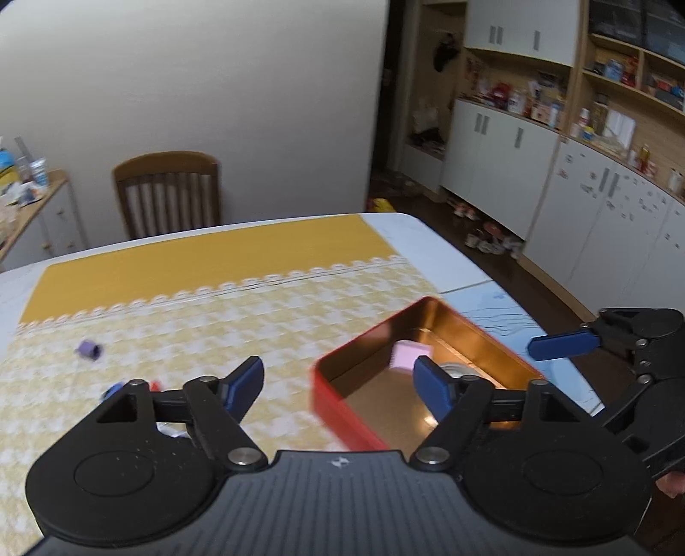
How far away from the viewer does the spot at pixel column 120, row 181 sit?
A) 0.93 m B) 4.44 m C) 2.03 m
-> A)
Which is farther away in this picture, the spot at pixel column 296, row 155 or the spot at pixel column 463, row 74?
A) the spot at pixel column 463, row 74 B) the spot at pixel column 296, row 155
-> A)
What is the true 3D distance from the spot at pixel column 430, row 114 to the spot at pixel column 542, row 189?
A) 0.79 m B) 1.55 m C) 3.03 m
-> B)
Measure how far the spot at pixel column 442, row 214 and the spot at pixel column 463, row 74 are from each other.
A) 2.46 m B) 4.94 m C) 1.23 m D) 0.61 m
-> C)
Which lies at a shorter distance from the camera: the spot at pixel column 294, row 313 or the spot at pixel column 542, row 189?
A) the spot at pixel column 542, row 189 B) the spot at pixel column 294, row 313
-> B)
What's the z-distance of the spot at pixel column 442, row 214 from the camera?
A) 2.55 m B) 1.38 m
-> A)
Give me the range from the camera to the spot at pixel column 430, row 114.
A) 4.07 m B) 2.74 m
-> B)
